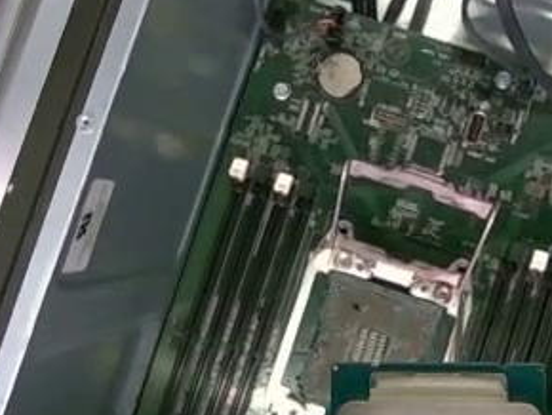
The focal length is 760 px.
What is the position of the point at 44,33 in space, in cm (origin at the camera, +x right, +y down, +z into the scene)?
(-11.4, -8.7, 39.4)

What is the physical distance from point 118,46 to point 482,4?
0.204 metres

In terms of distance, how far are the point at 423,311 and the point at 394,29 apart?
0.128 metres

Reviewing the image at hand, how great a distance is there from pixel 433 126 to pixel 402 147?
17 mm

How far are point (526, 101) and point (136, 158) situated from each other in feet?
0.572

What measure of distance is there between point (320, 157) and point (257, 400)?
0.367 feet

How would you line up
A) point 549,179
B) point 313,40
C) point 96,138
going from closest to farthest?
point 96,138, point 549,179, point 313,40

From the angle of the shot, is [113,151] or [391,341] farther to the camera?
[391,341]

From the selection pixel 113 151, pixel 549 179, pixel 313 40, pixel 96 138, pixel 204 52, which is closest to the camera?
pixel 96 138

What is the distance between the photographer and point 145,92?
9.53 inches

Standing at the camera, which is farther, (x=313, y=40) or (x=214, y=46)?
(x=313, y=40)

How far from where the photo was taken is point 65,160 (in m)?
0.205

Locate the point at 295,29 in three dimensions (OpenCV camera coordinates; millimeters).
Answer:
(9, -80, 339)

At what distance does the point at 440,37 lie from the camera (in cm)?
34.7

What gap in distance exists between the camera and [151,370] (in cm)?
35.5

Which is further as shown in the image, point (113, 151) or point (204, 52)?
point (204, 52)

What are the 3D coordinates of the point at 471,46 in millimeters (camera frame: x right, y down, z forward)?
(91, -75, 343)

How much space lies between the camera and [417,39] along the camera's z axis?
33.7cm

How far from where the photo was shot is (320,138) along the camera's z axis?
1.127 ft

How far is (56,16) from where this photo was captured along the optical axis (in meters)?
0.393

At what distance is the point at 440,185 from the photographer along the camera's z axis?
0.333 meters

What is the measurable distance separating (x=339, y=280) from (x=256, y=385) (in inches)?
2.35

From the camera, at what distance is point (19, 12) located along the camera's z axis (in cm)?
39.6
